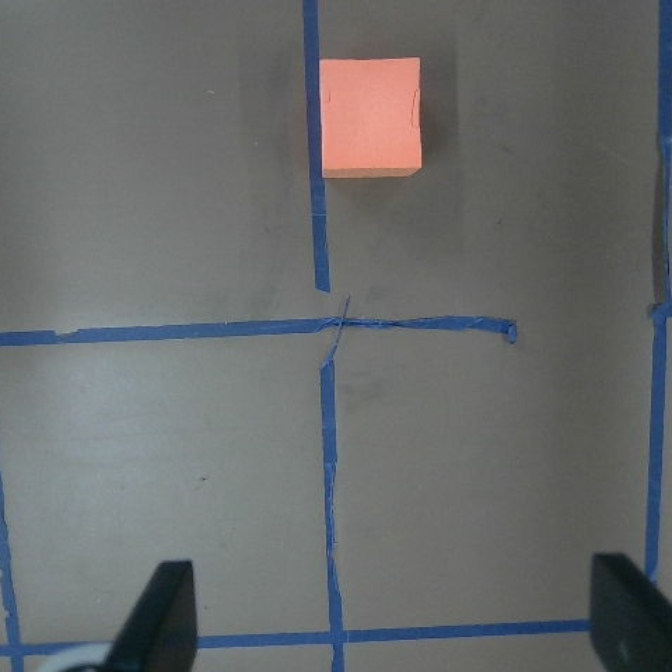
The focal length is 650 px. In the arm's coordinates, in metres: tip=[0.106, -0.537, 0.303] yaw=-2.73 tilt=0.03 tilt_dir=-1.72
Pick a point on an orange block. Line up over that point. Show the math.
Orange block: at (370, 97)
Going straight down, the gripper lands at: (354, 384)
Error right in the picture ≈ 0.011 m
Error up in the picture ≈ 0.184 m
Picture right, in the arm's axes = (cos(yaw), sin(yaw)) = (cos(-2.73), sin(-2.73)) = (-0.916, -0.400)
Picture up, in the arm's axes = (-sin(yaw), cos(yaw)) = (0.400, -0.916)
Move = error right * picture right + error up * picture up = 0.011 * (-0.916, -0.400) + 0.184 * (0.400, -0.916) = (0.064, -0.173) m
Goal = tip + move = (0.106, -0.537) + (0.064, -0.173) = (0.170, -0.710) m
Length of the move = sqrt(0.064^2 + (-0.173)^2) = 0.184 m
Lined up already (within 0.02 m)? 0.184 >= 0.02, so no
